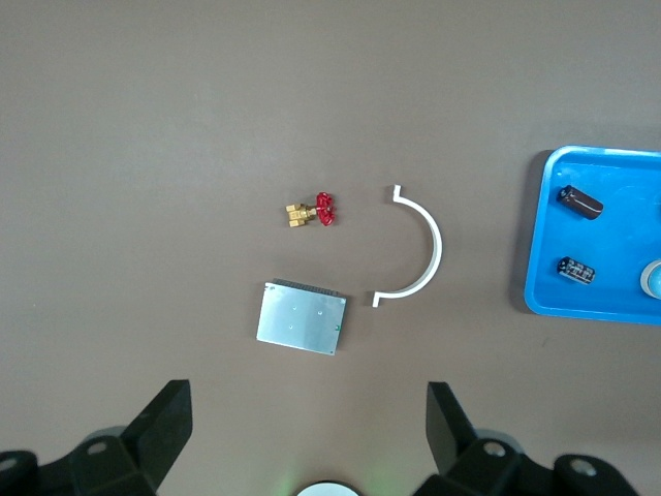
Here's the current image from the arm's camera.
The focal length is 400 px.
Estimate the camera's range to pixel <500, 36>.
59.8cm
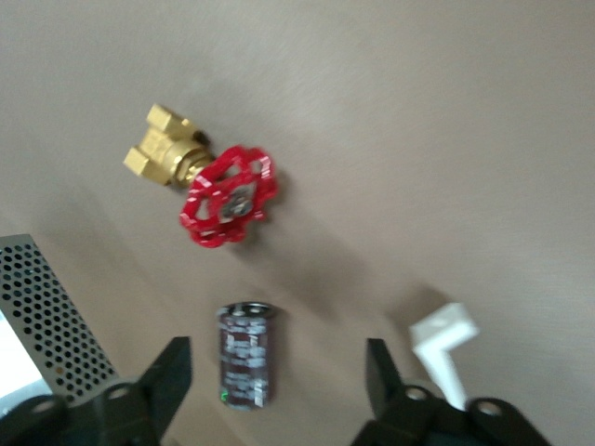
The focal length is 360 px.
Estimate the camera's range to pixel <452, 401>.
16.0cm
